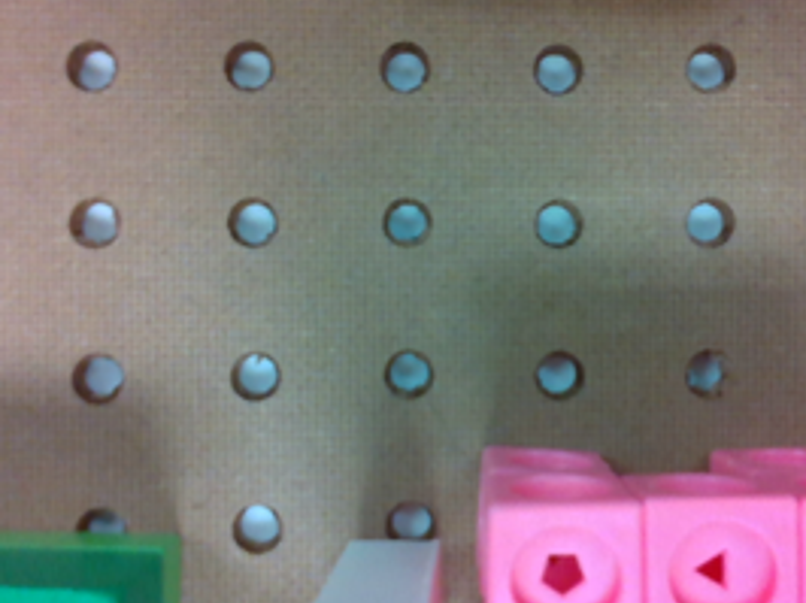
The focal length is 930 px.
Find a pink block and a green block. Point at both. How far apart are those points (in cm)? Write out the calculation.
Pink block: pixel (719, 543), depth ~ 11.8 cm
Green block: pixel (89, 601), depth ~ 12.4 cm
Gap in the image plane ~ 8.3 cm
Depth gap = 12.4 - 11.8 = 0.6 cm
Straight-line distance = sqrt(gap in the image plane**2 + depth gap**2) = sqrt(8.3**2 + 0.6**2) = 8.3 cm
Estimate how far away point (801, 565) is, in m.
0.118
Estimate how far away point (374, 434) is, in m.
0.155
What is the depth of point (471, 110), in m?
0.154
